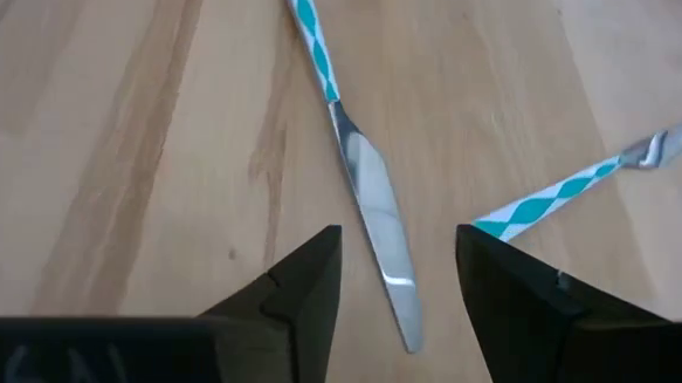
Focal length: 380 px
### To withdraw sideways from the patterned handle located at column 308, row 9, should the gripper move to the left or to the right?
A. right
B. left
A

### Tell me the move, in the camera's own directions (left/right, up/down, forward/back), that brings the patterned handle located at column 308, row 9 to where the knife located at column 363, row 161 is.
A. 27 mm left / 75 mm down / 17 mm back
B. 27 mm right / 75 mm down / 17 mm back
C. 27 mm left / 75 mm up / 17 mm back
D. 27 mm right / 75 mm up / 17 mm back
B

